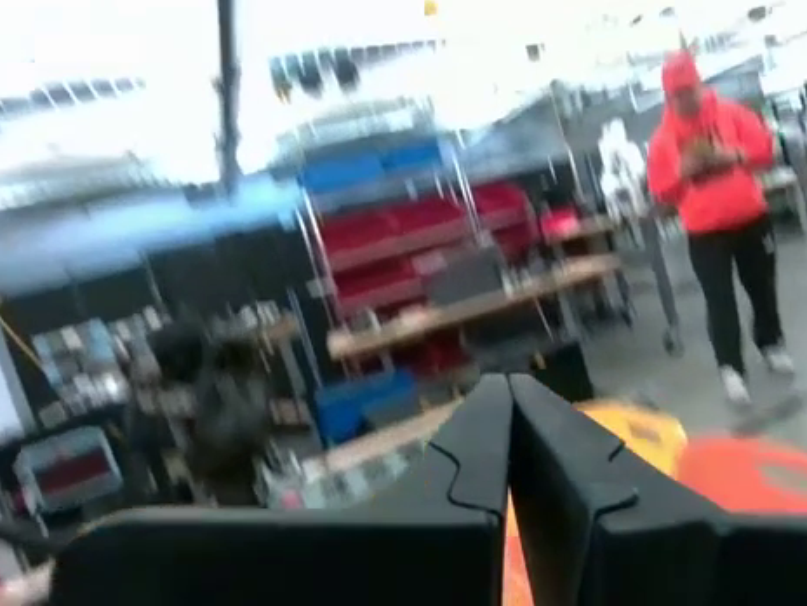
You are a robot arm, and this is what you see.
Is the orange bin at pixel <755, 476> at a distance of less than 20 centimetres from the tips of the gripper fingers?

no

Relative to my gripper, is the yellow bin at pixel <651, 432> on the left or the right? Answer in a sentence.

In this image, the yellow bin at pixel <651, 432> sits on the gripper's right.

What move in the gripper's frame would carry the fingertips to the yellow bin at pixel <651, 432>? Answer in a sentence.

Move the gripper 16.0 centimetres to the right, 23.0 centimetres down and 32.3 centimetres forward.

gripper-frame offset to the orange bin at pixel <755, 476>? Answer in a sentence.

It's 20.1 centimetres to the right, 20.3 centimetres down and 23.0 centimetres forward.

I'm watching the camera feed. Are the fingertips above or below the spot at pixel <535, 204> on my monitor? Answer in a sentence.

In the image, the fingertips are below the spot at pixel <535, 204>.

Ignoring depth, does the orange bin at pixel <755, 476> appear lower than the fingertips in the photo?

Yes.

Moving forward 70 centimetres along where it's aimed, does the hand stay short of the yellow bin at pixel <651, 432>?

no

